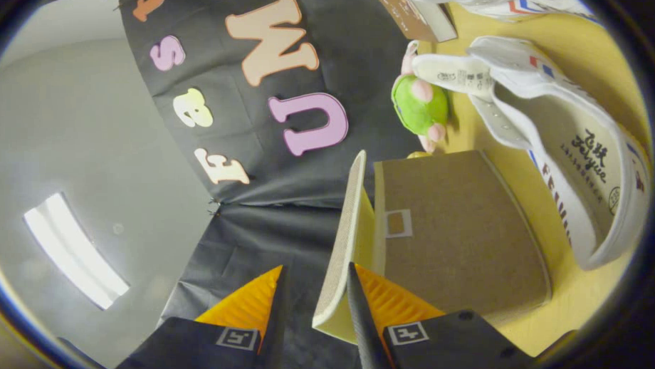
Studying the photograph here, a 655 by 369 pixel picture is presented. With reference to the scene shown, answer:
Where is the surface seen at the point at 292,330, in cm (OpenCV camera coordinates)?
(-13.4, 68.1, 76.1)

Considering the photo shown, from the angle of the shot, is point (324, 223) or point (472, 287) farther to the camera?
point (324, 223)

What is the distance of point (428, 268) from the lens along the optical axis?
7.27 inches

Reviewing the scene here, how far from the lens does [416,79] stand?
0.364 metres

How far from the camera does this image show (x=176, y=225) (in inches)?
58.20

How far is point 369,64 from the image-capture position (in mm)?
740

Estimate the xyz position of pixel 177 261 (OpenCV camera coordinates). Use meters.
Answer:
(-1.058, 0.641, 1.335)

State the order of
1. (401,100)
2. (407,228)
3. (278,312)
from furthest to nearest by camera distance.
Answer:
(401,100), (407,228), (278,312)

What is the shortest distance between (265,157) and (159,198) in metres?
0.933

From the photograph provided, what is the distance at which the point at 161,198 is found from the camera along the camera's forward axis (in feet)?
4.519

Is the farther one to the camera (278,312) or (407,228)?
(407,228)

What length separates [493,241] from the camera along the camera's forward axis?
0.179m

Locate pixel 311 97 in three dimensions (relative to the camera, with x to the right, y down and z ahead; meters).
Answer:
(-0.064, -0.408, 0.900)

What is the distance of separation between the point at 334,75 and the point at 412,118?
51.8 cm

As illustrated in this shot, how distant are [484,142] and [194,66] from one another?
123.6cm

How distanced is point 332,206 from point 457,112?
3.188 ft

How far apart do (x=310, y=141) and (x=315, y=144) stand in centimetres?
3.3

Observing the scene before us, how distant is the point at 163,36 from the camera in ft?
2.493

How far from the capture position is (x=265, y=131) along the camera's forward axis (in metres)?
1.087

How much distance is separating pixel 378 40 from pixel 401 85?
440 mm

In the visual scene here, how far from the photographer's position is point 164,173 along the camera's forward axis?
1377 mm

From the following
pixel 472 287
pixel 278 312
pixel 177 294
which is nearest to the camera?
pixel 278 312
